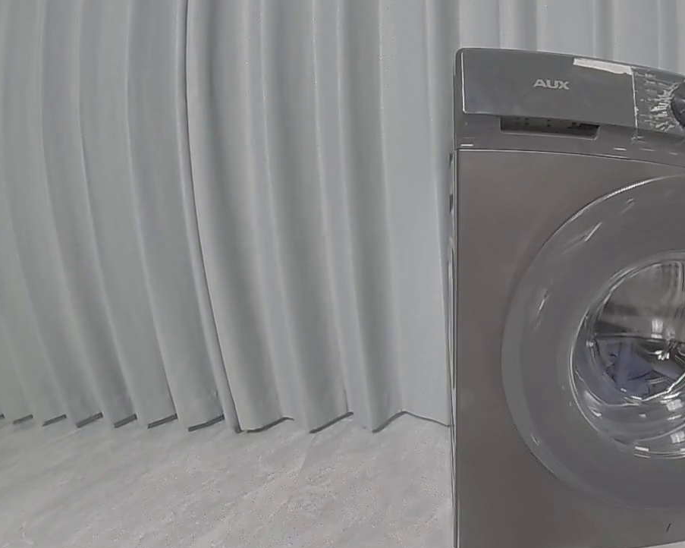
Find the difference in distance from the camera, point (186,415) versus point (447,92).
12.5 inches.

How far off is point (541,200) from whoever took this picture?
17.5 inches.

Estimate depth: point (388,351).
43.0 inches.

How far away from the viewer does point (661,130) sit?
14.9 inches.

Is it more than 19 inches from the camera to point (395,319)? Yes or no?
Yes.

